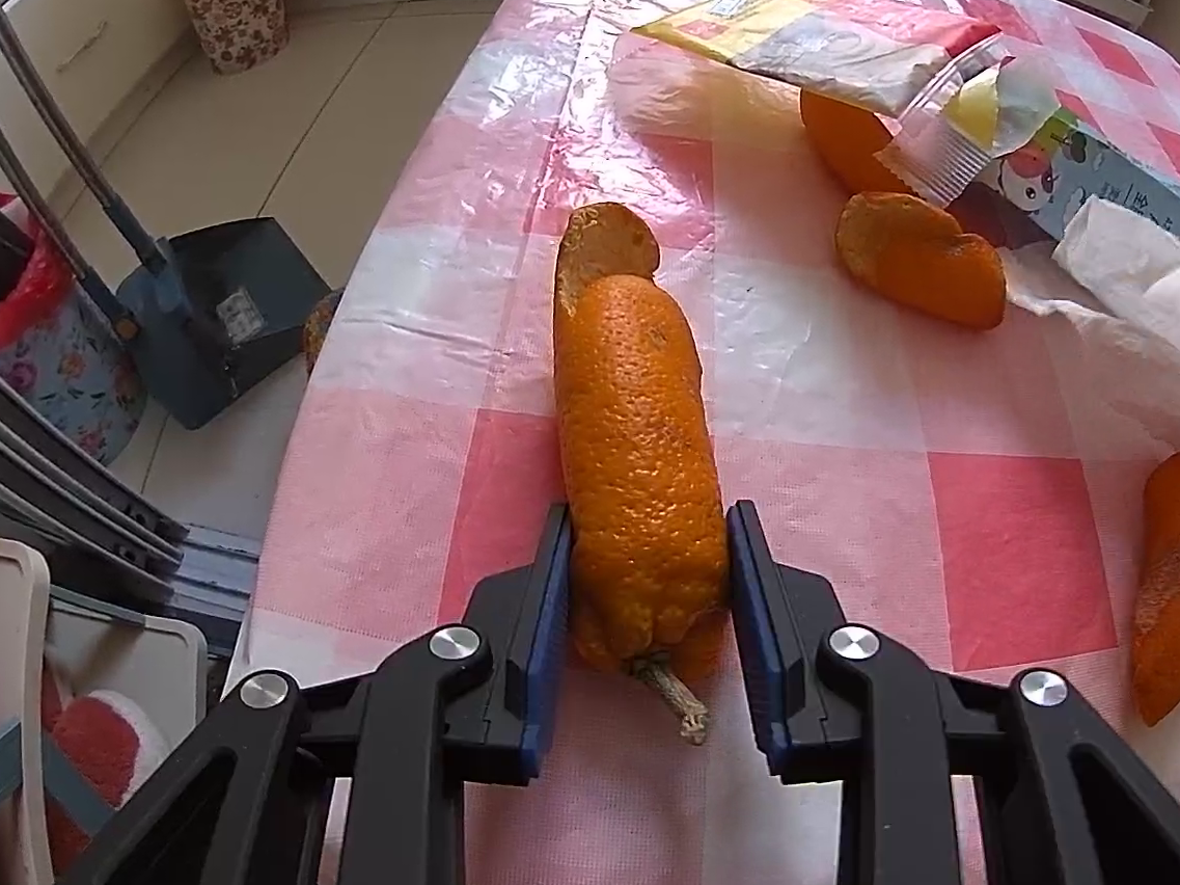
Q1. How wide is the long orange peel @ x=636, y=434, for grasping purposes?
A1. around 28 mm

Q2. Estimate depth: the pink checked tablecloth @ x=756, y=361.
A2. around 159 mm

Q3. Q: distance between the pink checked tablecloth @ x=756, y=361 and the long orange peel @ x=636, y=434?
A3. around 57 mm

